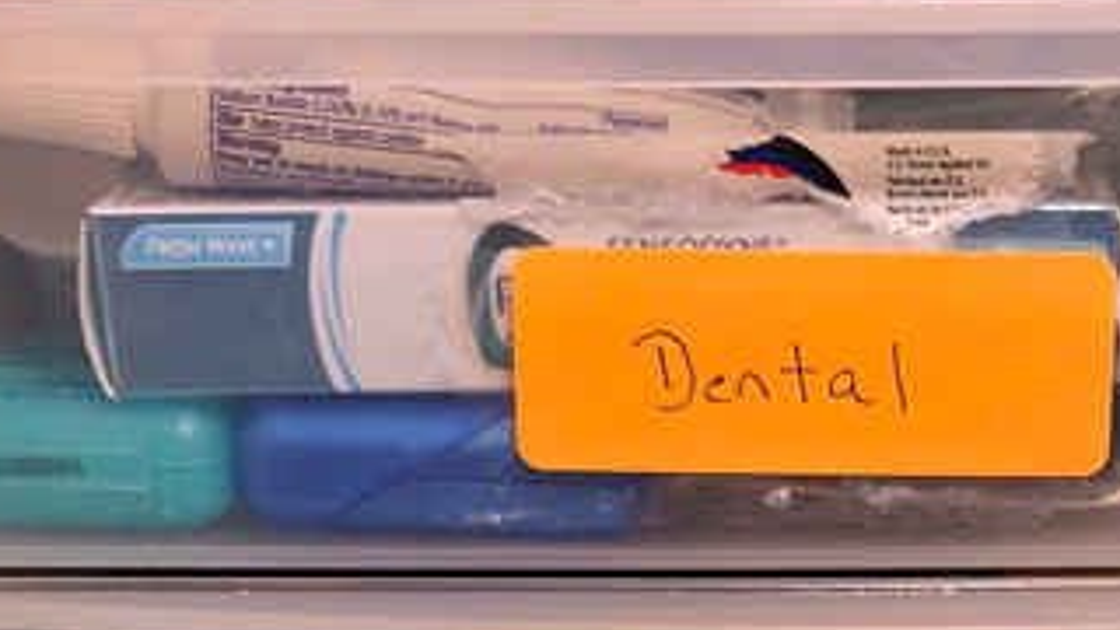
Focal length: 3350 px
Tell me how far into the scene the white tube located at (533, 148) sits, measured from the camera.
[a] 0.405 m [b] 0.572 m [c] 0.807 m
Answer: b
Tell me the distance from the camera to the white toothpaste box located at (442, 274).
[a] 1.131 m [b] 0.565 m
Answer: b
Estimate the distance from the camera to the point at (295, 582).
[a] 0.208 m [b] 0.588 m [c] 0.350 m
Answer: b
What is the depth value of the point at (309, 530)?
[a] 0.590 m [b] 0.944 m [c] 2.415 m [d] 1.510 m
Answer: a
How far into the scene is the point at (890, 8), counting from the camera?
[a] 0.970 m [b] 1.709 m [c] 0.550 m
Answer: c
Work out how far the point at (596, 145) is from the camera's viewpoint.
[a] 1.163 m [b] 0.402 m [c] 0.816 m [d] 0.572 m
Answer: d
